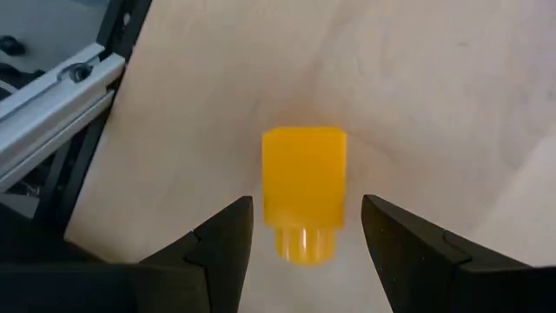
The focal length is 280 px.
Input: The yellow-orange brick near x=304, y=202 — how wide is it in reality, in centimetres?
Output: Roughly 3.0 centimetres.
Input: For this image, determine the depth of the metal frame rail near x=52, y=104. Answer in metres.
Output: Roughly 0.120 metres from the viewpoint.
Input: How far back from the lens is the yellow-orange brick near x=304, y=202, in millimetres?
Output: Close to 104 millimetres.
